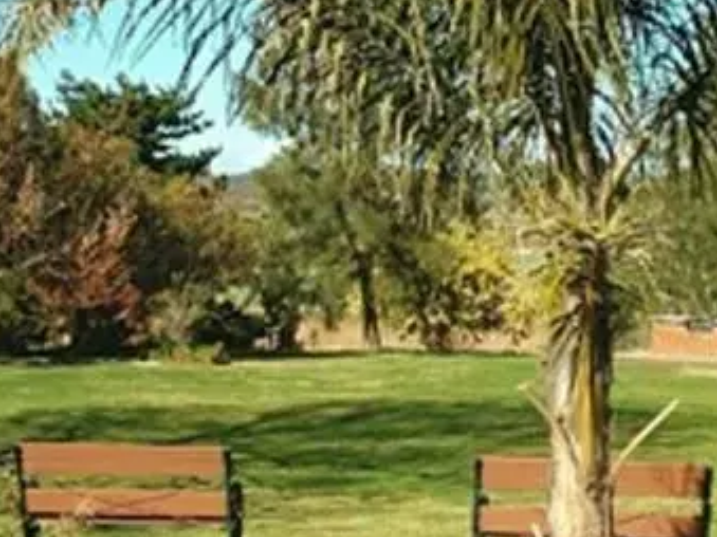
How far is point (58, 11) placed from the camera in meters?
7.73

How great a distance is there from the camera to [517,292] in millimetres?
7166

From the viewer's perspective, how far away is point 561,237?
7045 mm

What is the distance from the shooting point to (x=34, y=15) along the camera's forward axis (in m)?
7.77

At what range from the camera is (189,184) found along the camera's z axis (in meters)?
57.4

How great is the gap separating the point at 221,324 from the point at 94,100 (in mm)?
13643

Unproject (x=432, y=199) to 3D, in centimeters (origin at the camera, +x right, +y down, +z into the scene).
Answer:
(34, -31, 782)

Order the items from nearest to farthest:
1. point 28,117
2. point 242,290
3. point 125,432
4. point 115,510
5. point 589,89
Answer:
point 589,89 < point 115,510 < point 125,432 < point 28,117 < point 242,290

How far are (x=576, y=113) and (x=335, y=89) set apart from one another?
1152mm

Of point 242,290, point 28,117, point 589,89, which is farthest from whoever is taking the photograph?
point 242,290

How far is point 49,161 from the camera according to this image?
45.6 meters

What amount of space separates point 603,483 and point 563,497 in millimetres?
180

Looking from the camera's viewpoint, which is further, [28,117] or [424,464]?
[28,117]

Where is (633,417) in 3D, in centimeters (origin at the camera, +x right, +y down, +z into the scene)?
(419, 227, 2602)

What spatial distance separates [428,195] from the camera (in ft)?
25.6

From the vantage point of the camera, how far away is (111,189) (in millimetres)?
49540

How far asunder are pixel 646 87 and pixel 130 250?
43.3 m

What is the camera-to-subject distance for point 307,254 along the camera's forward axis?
57.7 meters

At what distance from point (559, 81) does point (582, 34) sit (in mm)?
345

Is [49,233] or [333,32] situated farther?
[49,233]

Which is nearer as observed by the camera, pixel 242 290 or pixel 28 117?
pixel 28 117

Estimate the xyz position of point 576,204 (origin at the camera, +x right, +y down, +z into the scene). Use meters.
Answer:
(0.92, -0.27, 7.24)

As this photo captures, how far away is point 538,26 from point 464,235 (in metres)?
1.46
